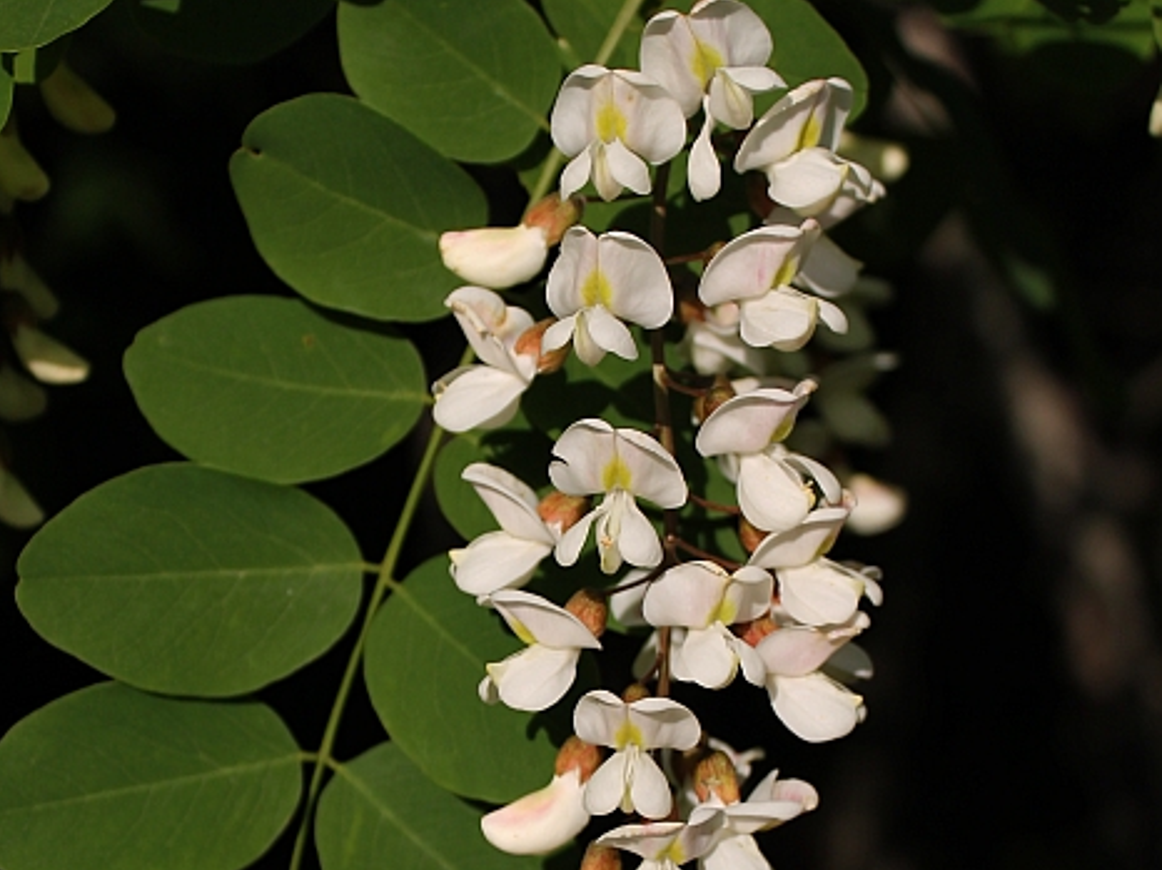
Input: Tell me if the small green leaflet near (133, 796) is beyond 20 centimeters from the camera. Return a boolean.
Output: True
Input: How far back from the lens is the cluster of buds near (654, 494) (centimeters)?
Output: 32.2
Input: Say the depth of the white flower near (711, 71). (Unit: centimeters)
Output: 32.3
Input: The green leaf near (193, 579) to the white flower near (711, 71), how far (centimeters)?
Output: 9.6
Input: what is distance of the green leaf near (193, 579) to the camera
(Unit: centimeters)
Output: 36.7
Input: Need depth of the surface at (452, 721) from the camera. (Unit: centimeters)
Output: 36.1
